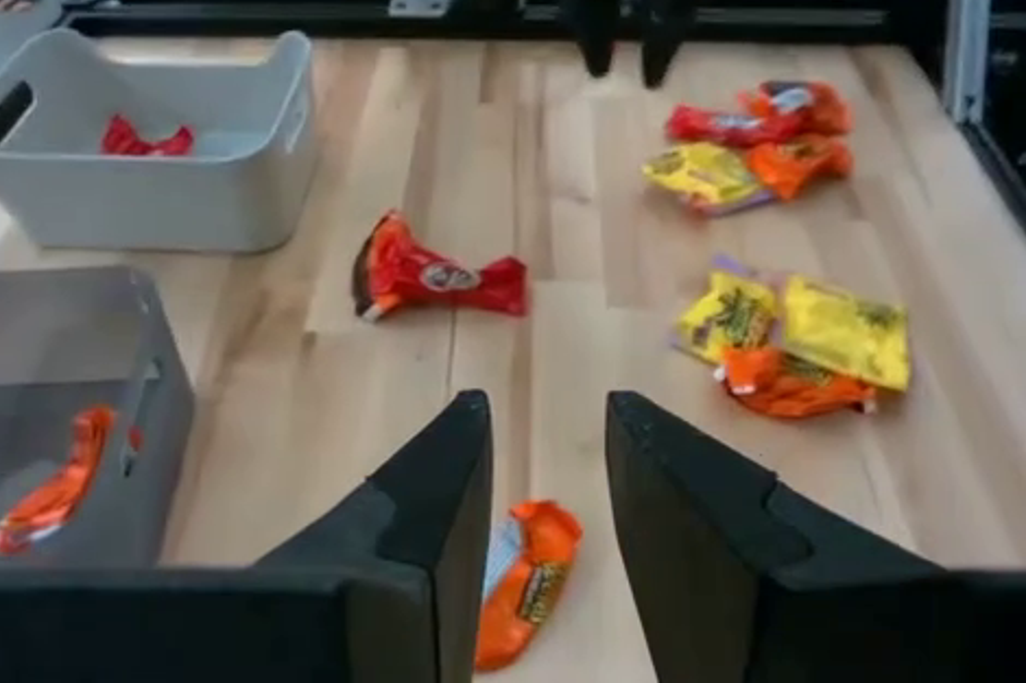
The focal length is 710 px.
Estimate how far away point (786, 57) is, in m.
0.590
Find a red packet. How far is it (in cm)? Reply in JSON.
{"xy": [404, 276], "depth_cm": 40.4}
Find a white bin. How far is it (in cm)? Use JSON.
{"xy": [210, 201], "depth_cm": 40.8}
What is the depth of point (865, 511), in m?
0.332
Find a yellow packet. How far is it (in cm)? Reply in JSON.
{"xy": [841, 330], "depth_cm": 38.9}
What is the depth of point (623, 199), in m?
0.477
